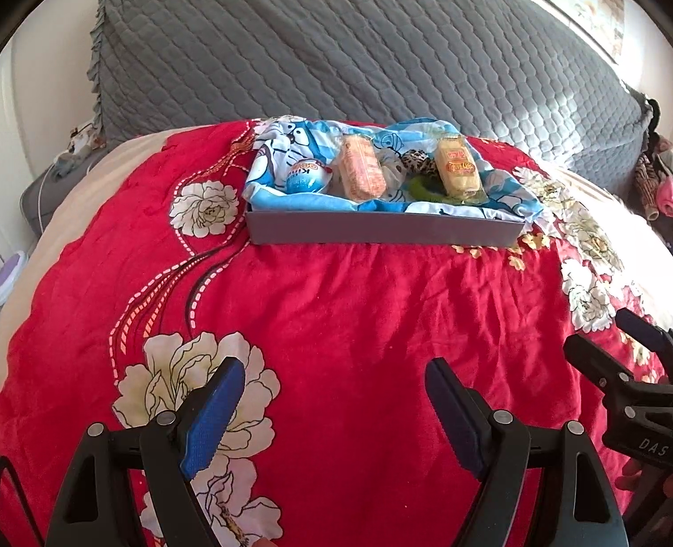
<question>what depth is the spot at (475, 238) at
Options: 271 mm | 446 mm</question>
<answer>271 mm</answer>
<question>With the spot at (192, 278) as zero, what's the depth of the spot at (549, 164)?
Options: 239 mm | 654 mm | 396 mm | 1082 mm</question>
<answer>396 mm</answer>
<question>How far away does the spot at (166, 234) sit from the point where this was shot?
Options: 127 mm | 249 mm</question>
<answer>249 mm</answer>
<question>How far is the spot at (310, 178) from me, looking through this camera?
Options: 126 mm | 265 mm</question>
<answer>265 mm</answer>
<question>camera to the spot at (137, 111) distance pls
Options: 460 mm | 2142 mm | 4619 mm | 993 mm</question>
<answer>460 mm</answer>
